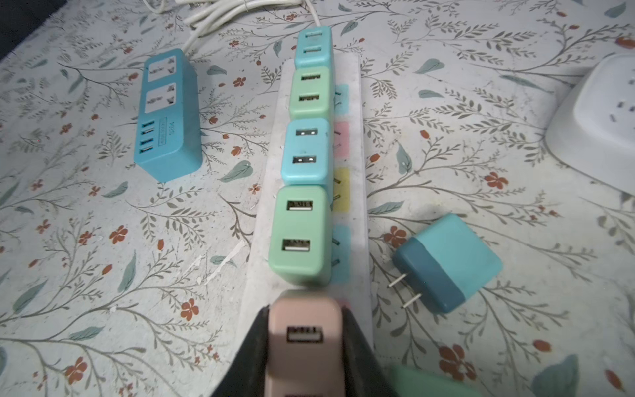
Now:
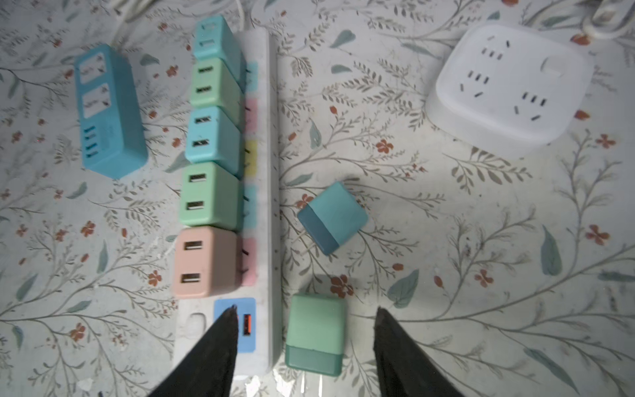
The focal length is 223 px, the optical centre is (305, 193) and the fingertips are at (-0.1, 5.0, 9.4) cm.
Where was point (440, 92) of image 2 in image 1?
[583, 121]
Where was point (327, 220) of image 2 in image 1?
[446, 264]
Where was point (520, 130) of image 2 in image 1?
out of view
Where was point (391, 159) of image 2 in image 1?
[508, 197]
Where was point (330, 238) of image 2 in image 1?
[453, 288]
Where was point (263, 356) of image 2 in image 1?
out of view
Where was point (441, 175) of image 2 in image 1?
[583, 224]
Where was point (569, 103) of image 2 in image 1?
out of view
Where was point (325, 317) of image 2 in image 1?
out of view
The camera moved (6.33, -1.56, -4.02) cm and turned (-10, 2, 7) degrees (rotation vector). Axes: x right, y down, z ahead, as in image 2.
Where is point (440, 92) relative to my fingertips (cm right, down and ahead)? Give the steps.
Match in image 1: (583, 121)
Lens distortion: small
Without the rotation = (583, 121) rotated by (10, -2, -7) degrees = (574, 44)
Disparity in x = 574 − 440 = 134 px
Pixels from centre = 574 − 305 = 269 px
Depth = (focal length × move right − pixels from centre × move ahead) / disparity = (223 × 6.33 − 269 × (-4.02)) / 134 = (1411.59 − (-1081.38)) / 134 = 2492.97 / 134 = 18.6 cm
Right of the camera ≈ 11.3 cm
Down from the camera ≈ -7.9 cm
From the fingertips = (right, down, depth) − fingertips = (11.3, -7.9, 18.6) − (-0.1, 5.0, 9.4) = (11.4, -12.9, 9.2) cm
Is that point where the fingertips would close? no
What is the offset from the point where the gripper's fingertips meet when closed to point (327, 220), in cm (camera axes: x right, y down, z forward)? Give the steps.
Match in image 1: (446, 264)
Lens distortion: small
Without the rotation = (446, 264) rotated by (10, -2, -7) degrees = (436, 206)
Disparity in x = 436 − 327 = 109 px
Pixels from centre = 436 − 305 = 131 px
Depth = (focal length × move right − pixels from centre × move ahead) / disparity = (223 × 6.33 − 131 × (-4.02)) / 109 = (1411.59 − (-526.62)) / 109 = 1938.21 / 109 = 17.8 cm
Right of the camera ≈ 1.7 cm
Down from the camera ≈ 2.0 cm
From the fingertips = (right, down, depth) − fingertips = (1.7, 2.0, 17.8) − (-0.1, 5.0, 9.4) = (1.8, -3.0, 8.4) cm
Is that point where the fingertips would close? no
